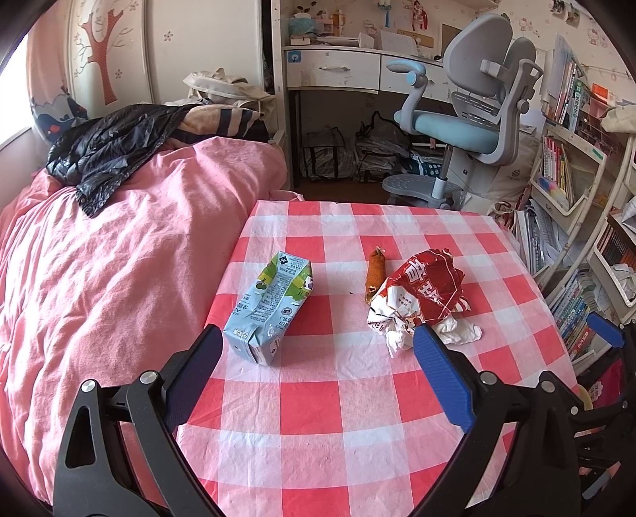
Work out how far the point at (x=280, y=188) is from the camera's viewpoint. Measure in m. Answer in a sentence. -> In camera coordinates, the point at (x=280, y=188) has a depth of 0.590 metres.
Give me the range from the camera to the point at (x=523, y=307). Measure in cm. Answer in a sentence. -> Seen from the camera, the point at (x=523, y=307) lies at a depth of 26.7 centimetres.
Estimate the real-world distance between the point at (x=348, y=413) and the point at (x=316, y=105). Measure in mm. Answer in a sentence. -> The distance from the point at (x=348, y=413) to the point at (x=316, y=105) is 1635 millimetres.
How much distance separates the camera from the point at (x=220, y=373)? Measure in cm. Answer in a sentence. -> The camera is separated from the point at (x=220, y=373) by 21.7 centimetres.
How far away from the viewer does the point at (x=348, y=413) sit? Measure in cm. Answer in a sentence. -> In camera coordinates, the point at (x=348, y=413) has a depth of 19.5 centimetres.
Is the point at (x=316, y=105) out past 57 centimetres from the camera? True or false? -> true
